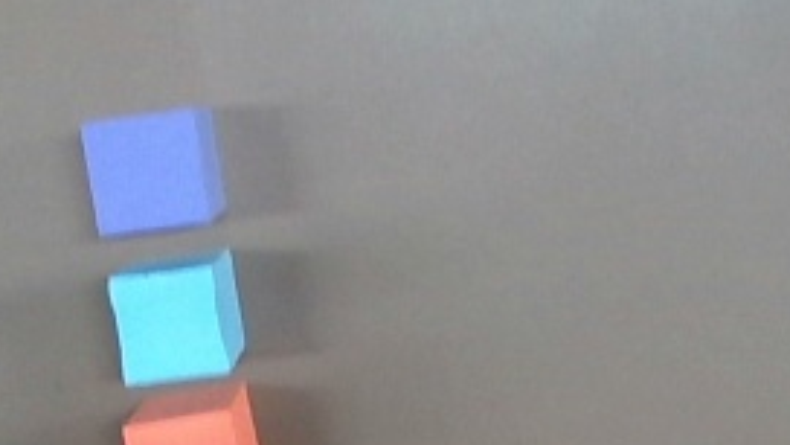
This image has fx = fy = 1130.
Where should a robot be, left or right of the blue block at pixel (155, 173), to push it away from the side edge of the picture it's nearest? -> Left
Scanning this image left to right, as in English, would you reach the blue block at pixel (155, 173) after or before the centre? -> Before
